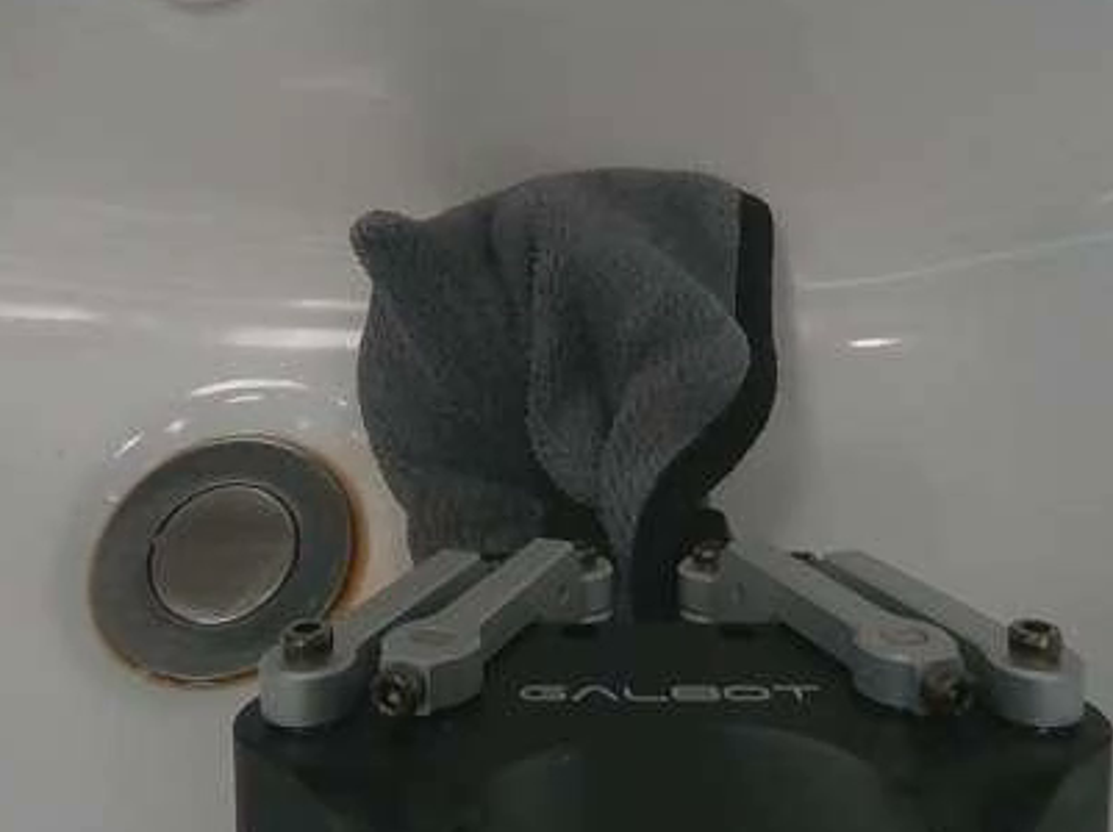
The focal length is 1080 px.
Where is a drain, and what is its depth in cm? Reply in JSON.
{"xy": [223, 547], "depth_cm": 24.7}
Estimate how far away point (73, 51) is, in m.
0.23
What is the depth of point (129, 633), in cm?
23.6
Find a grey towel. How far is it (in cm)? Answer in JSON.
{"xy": [570, 353], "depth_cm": 19.5}
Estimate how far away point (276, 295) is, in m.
0.27
